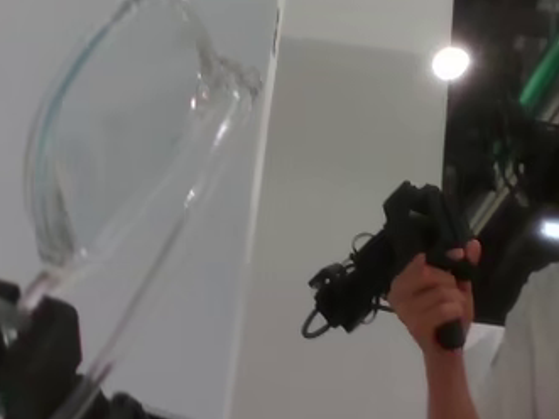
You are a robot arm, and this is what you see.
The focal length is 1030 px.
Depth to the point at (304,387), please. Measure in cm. Around 178.6 cm
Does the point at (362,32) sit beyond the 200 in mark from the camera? No
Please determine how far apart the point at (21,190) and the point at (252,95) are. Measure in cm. Around 21.3 cm
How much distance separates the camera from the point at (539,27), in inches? Around 200.7 in
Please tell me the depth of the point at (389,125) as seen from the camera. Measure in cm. Around 201.6 cm
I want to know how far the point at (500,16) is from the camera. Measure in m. Around 5.073 m
